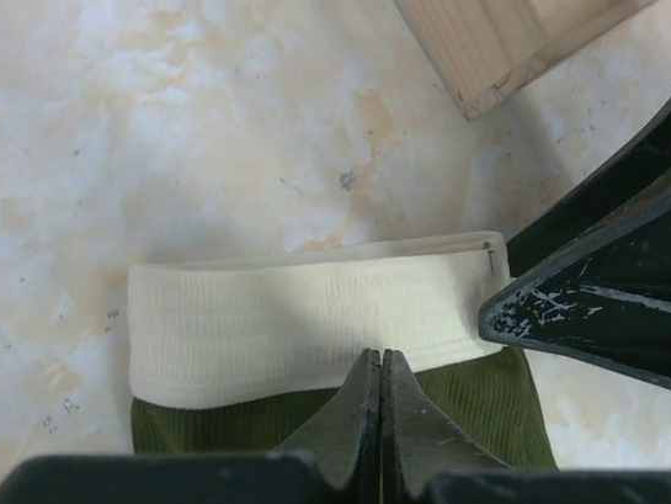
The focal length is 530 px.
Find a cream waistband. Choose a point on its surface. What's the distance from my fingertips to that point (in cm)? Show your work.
Where the fingertips would meet: at (381, 365), depth ≈ 14.9 cm
Cream waistband: at (255, 327), depth ≈ 14.1 cm
Forward = object depth - fingertip depth = 14.1 - 14.9 = -0.8 cm
Right of the fingertips ≈ -3.4 cm
Down from the fingertips ≈ -1.1 cm
Total distance = sqrt(forward^2 + right^2 + down^2) = sqrt((-0.8)^2 + (-3.4)^2 + (-1.1)^2) = 3.7 cm
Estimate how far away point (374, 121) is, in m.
0.198
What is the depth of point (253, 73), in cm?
18.1
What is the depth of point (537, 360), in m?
0.218
